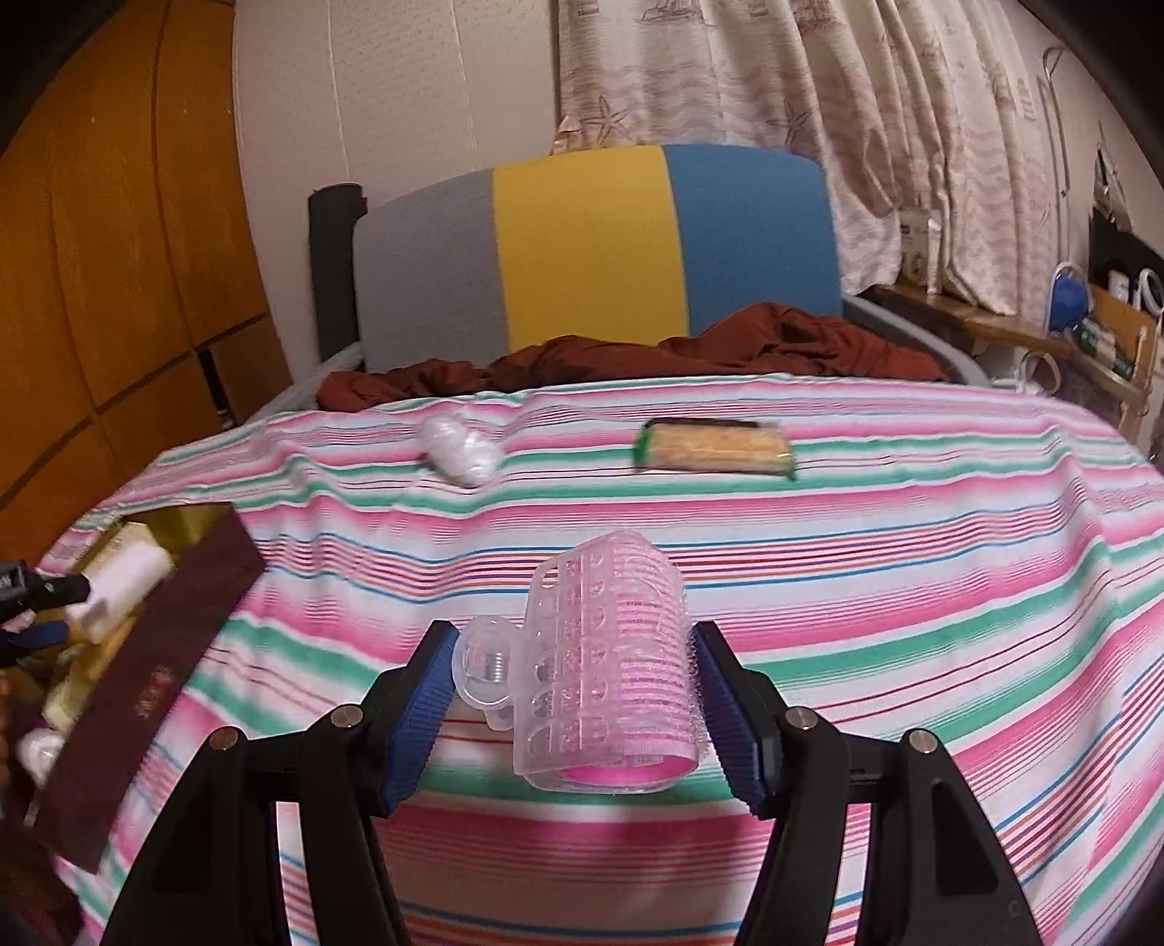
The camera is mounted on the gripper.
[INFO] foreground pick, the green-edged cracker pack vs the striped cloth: The striped cloth.
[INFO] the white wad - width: 4.0 centimetres.
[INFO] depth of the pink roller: 10.4 centimetres.
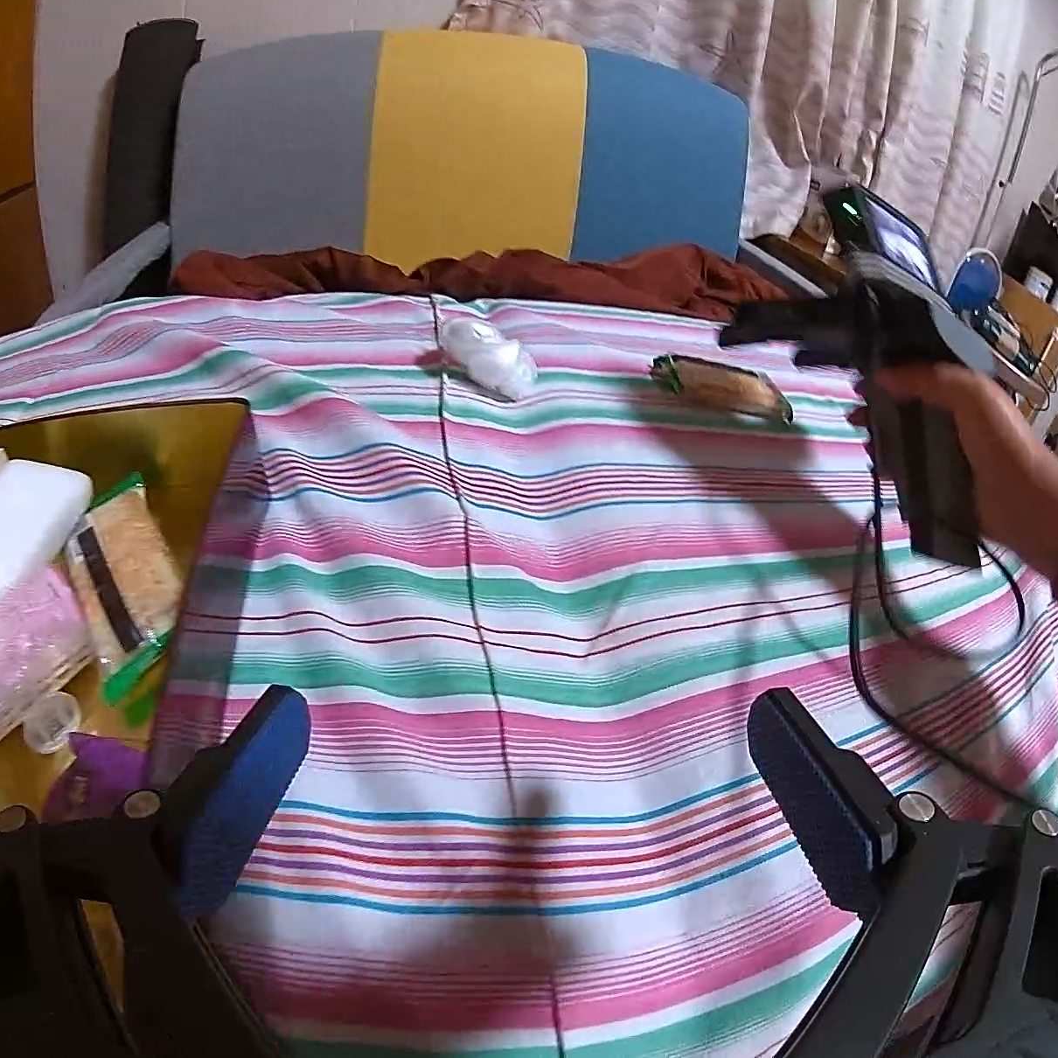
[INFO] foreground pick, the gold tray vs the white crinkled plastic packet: The gold tray.
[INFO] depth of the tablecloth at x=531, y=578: 23.2 centimetres.
